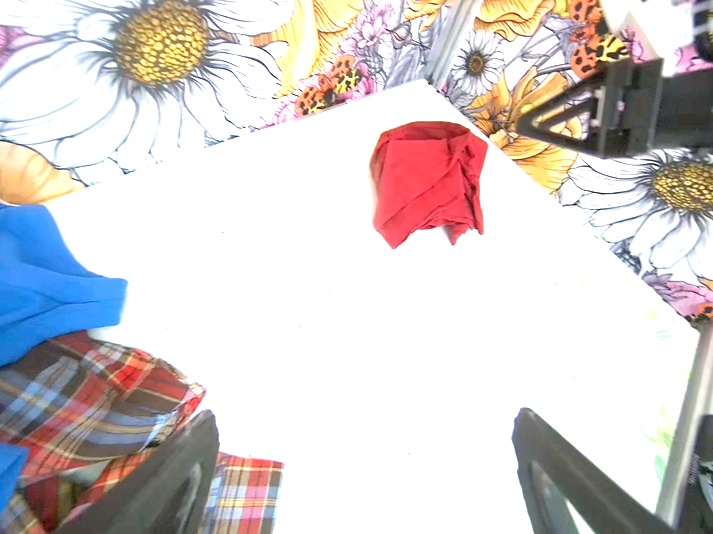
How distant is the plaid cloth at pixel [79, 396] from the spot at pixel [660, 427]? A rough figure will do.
Around 0.68 metres.
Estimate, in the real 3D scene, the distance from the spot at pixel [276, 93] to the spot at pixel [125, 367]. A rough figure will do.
Around 0.41 metres.
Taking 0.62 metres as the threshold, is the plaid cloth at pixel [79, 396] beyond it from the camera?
No.
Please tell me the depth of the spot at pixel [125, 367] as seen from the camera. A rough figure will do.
Around 0.29 metres.
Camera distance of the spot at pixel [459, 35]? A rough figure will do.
Around 0.63 metres.
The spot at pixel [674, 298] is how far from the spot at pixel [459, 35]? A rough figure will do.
Around 0.67 metres.
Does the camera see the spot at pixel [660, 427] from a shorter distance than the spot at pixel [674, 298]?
Yes.
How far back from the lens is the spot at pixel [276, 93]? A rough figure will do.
Around 0.48 metres.
